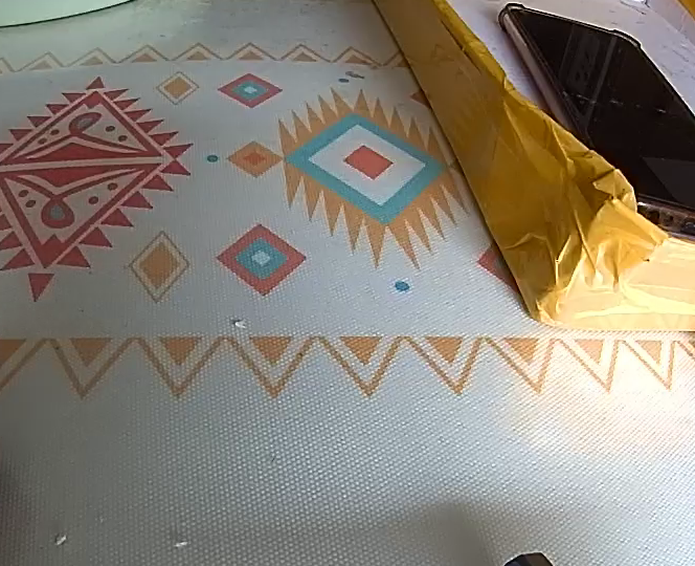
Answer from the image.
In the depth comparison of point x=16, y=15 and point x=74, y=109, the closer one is point x=74, y=109.
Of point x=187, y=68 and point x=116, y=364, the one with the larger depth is point x=187, y=68.
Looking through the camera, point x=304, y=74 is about 9 inches away.
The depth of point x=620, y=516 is 5 inches.
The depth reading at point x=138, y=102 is 8 inches.
